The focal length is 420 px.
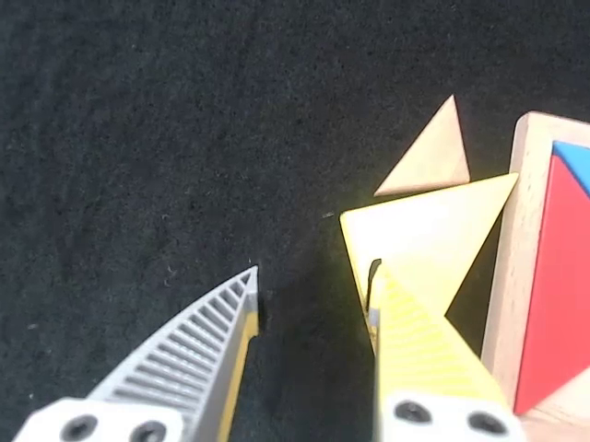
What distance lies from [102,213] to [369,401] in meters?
0.115

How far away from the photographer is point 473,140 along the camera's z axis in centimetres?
16.2

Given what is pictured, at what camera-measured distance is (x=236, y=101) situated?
0.161m

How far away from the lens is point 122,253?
150 mm

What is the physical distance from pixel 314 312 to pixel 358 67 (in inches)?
3.77

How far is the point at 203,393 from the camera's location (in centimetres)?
8.2

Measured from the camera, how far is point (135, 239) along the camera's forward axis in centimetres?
15.1

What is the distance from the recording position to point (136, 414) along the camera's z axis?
73 mm

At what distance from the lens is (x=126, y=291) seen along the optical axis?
14.8cm

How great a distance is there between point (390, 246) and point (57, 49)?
0.475ft

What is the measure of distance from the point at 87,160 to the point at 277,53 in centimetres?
8.3

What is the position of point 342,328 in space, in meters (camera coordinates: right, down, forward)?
(0.020, 0.040, 0.148)

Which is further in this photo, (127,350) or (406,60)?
(406,60)

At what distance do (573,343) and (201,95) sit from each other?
6.42 inches

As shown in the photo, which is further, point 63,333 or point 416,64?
point 416,64

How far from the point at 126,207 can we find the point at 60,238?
25 mm

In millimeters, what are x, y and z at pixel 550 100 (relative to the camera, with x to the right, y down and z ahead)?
(105, -46, 166)

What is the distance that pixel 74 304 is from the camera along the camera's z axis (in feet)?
0.481

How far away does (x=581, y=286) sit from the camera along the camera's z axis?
15.1 centimetres

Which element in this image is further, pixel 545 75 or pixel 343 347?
pixel 545 75

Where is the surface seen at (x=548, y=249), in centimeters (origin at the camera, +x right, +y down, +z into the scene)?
(9.6, 1.2, 15.4)
